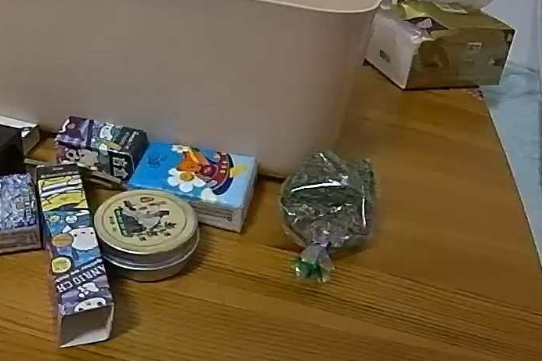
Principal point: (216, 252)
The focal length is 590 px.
Operator: What is the position of the blue tissue pack expressed in the camera frame? Axes: x right, y forward, z up. Answer in cm.
Robot: (-0.3, 31.5, 4.1)
Operator: Where in 3D space is the green wrapped packet, relative to the camera? Use the camera axes x right, y forward, z up and give the answer in cm.
Robot: (7.1, 31.8, 3.2)
